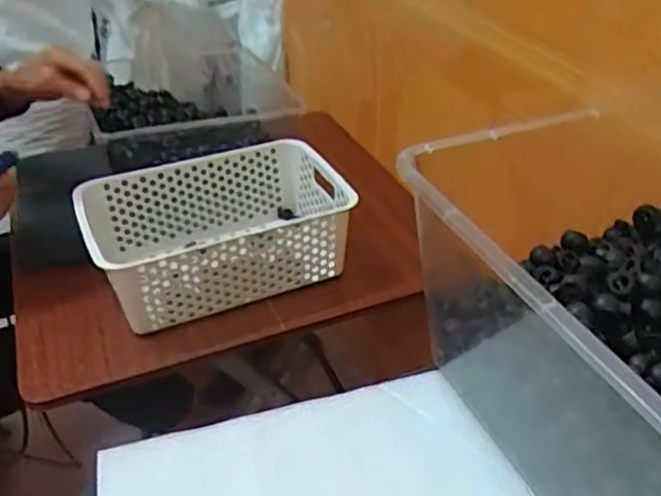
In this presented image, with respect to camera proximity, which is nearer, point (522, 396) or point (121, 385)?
point (522, 396)

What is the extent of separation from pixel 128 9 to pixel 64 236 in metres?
0.861

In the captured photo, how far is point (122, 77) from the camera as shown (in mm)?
1187

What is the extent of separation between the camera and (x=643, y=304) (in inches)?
15.31

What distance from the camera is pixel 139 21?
153.5cm

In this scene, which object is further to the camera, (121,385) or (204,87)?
(204,87)

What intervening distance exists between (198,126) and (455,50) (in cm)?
52.4

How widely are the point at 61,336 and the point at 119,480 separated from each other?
18.42 inches

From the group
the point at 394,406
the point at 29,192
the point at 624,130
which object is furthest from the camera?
the point at 29,192

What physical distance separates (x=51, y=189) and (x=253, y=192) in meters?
0.332

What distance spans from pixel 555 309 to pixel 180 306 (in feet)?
1.969

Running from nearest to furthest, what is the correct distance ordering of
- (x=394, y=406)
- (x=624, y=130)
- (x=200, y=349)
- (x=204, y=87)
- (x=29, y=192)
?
(x=394, y=406) → (x=624, y=130) → (x=200, y=349) → (x=29, y=192) → (x=204, y=87)

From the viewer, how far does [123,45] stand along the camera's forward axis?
1736 mm

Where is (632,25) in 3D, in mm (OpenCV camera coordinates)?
(264, -195, 576)

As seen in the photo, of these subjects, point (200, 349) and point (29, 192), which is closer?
point (200, 349)

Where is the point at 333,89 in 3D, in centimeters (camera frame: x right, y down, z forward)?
(0.7, -29.5, 125.8)

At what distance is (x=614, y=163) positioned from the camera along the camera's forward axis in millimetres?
749

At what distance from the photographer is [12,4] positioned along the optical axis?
1.677 m

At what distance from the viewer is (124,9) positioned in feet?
5.715

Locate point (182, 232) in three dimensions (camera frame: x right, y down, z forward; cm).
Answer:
(-20.9, -2.2, 97.3)

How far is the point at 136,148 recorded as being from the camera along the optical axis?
946mm

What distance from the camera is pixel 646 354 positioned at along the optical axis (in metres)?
0.375

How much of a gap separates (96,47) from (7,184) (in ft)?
3.861
